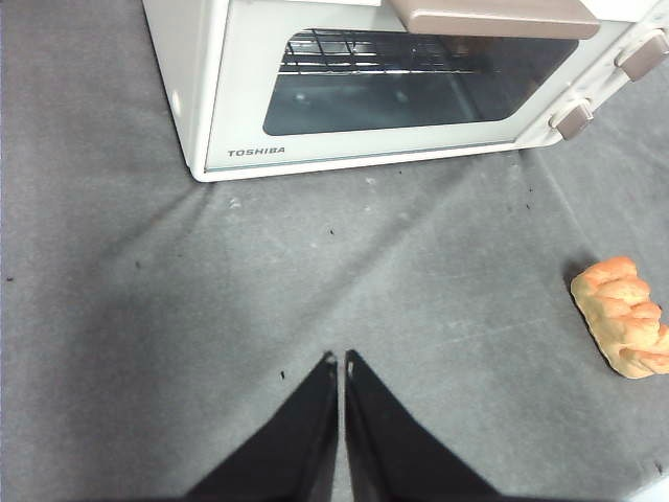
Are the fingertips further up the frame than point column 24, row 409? Yes
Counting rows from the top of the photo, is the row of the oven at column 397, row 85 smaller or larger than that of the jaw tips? Smaller
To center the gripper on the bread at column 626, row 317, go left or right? Right
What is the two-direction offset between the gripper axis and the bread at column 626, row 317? 23.8 cm right, 12.0 cm down
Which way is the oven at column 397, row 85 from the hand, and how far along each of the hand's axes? 5.3 cm right, 6.2 cm up, 36.7 cm forward
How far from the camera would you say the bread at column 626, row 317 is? 40.0 cm
